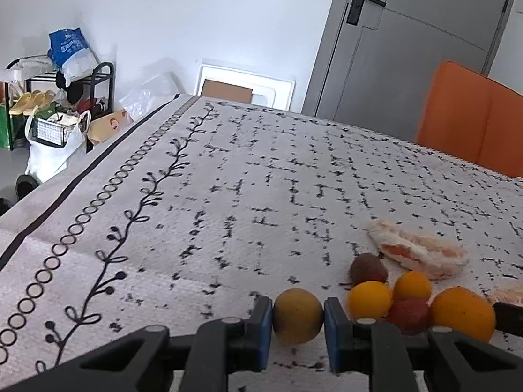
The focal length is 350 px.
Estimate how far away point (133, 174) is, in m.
0.251
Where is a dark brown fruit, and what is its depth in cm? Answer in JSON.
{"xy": [367, 266], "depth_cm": 20.6}
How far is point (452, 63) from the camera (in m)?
0.697
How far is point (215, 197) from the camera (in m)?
0.252
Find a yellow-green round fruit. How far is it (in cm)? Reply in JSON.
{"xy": [296, 315], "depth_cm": 13.7}
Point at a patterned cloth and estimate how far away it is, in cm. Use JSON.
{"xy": [215, 205], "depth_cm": 24.1}
